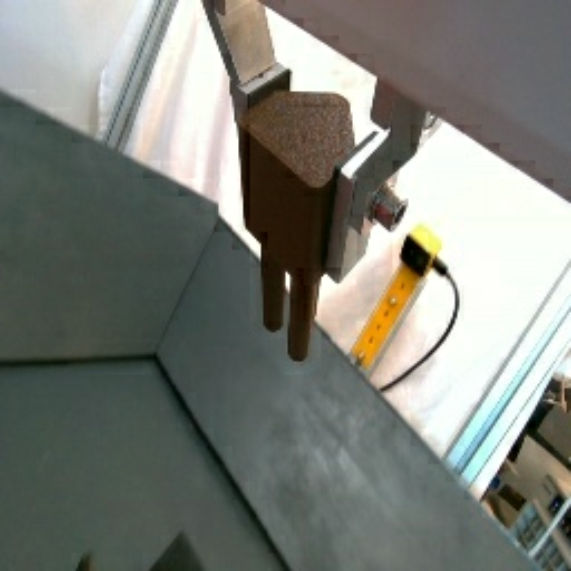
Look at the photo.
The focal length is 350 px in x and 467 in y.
**Question:** How far is pixel (471, 360) away from pixel (204, 121)? (Unit: cm)
**Answer:** 65.7 cm.

**Question:** How far is pixel (360, 478) from pixel (172, 489)? (Unit: cm)
**Answer:** 21.7 cm.

**Question:** How far does the camera sit from pixel (244, 65)? (Unit: cm)
**Answer:** 12.5 cm.

**Question:** How far back from the lens is pixel (507, 279)? (Unit: cm)
**Answer:** 50.7 cm.

**Question:** Give an estimate of the distance between pixel (507, 279) and pixel (244, 65). (Unit: cm)
**Answer:** 51.9 cm.

**Question:** How far does pixel (360, 478) lie from the point of view of this shot? (Unit: cm)
**Answer:** 42.0 cm.

**Question:** Am I right that pixel (471, 360) is closer to the camera than pixel (172, 489), or not? Answer yes or no.
**Answer:** No.

**Question:** Of pixel (197, 380) and pixel (204, 121), which sits deeper in the scene?
**Answer:** Pixel (204, 121).

